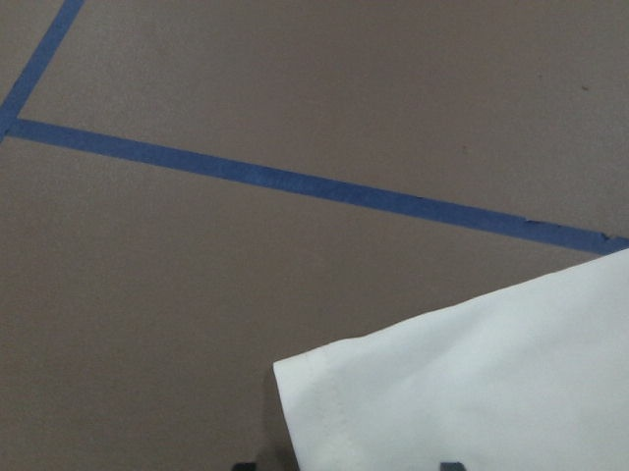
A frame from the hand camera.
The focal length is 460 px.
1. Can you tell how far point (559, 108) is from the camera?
21.1 cm.
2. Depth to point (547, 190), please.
19.4 cm.
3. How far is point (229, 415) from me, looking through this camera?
15.8 cm.
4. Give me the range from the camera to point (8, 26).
23.1 cm.
